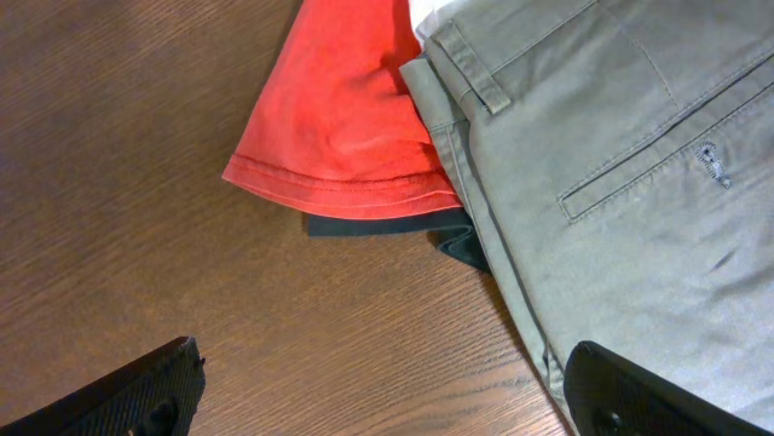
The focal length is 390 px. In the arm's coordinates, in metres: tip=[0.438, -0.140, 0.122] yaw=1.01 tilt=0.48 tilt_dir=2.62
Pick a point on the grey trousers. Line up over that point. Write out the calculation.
Grey trousers: at (595, 102)
Where the gripper would land: (388, 288)
Error right in the image ≈ 0.099 m
Error up in the image ≈ 0.095 m
Image right, in the arm's axes = (cos(yaw), sin(yaw)) = (cos(1.01), sin(1.01)) = (0.532, 0.847)
Image up, in the arm's axes = (-sin(yaw), cos(yaw)) = (-0.847, 0.532)
Move = error right * image right + error up * image up = 0.099 * (0.532, 0.847) + 0.095 * (-0.847, 0.532) = (-0.028, 0.134) m
Target = tip + move = (0.438, -0.140) + (-0.028, 0.134) = (0.410, -0.006) m
Length of the move = sqrt((-0.028)^2 + 0.134^2) = 0.137 m
Lined up to begin with (within 0.02 m)? 0.137 >= 0.02, so no
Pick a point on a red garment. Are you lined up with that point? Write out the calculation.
Red garment: at (334, 156)
Where the gripper would land: (388, 288)
Error right in the image ≈ -0.030 m
Error up in the image ≈ 0.074 m
Image right, in the arm's axes = (cos(yaw), sin(yaw)) = (cos(1.01), sin(1.01)) = (0.532, 0.847)
Image up, in the arm's axes = (-sin(yaw), cos(yaw)) = (-0.847, 0.532)
Move = error right * image right + error up * image up = -0.030 * (0.532, 0.847) + 0.074 * (-0.847, 0.532) = (-0.079, 0.014) m
Target = tip + move = (0.438, -0.140) + (-0.079, 0.014) = (0.359, -0.126) m
Length of the move = sqrt((-0.079)^2 + 0.014^2) = 0.080 m
Lined up (within 0.02 m)? 0.080 >= 0.02, so no
